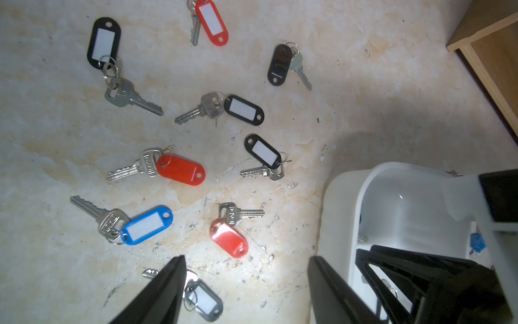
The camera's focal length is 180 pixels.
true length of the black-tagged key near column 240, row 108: 49 millimetres
